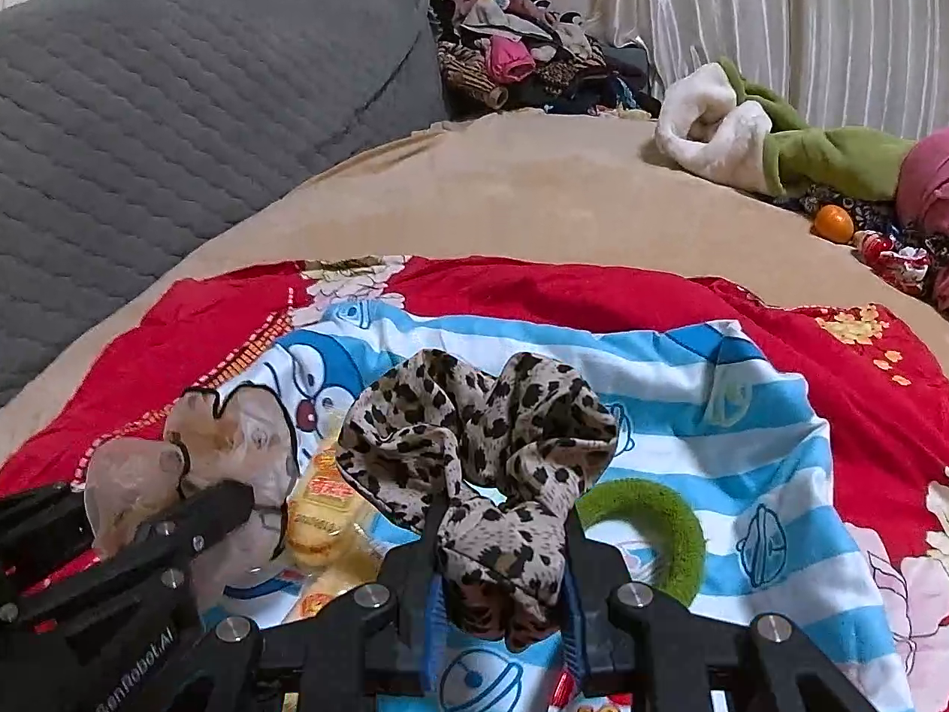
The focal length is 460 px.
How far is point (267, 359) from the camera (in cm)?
25.2
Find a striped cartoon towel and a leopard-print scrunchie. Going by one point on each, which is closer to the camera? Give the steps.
Striped cartoon towel: at (711, 424), depth ≈ 22.7 cm
Leopard-print scrunchie: at (436, 424), depth ≈ 12.7 cm
Comparison: 12.7 < 22.7
Answer: leopard-print scrunchie
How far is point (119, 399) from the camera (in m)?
0.282
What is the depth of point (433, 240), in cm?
49.3
